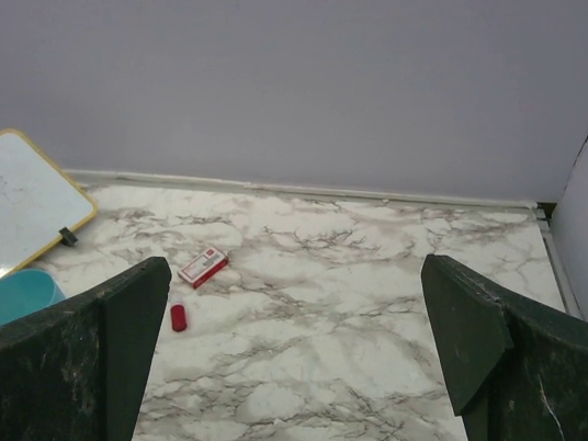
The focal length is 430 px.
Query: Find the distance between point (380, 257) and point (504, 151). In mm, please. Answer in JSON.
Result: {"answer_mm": 273}
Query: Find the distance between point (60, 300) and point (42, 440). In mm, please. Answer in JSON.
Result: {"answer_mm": 440}
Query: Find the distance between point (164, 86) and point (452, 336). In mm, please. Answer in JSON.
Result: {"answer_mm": 708}
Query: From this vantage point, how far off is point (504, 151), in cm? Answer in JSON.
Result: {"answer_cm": 69.4}
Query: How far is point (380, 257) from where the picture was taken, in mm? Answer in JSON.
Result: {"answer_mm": 679}
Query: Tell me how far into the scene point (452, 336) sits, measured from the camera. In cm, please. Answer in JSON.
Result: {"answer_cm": 11.9}
